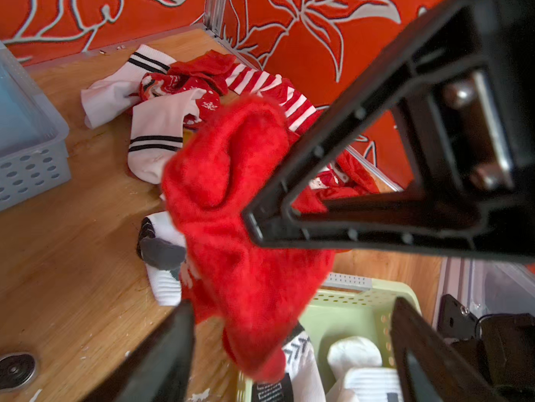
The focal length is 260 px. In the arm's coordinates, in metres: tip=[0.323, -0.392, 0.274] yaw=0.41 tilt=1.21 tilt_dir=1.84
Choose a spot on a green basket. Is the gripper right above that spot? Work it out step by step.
Green basket: at (341, 313)
Going straight down, the gripper lands at: (291, 310)
Error right in the image ≈ 0.164 m
Error up in the image ≈ 0.063 m
Image right, in the arm's axes = (cos(yaw), sin(yaw)) = (cos(0.41), sin(0.41)) = (0.917, 0.399)
Image up, in the arm's axes = (-sin(yaw), cos(yaw)) = (-0.399, 0.917)
Move = error right * image right + error up * image up = 0.164 * (0.917, 0.399) + 0.063 * (-0.399, 0.917) = (0.125, 0.123) m
Target = tip + move = (0.323, -0.392) + (0.125, 0.123) = (0.448, -0.269) m
Distance to move = sqrt(0.125^2 + 0.123^2) = 0.175 m
Lined up (within 0.02 m)? 0.175 >= 0.02, so no
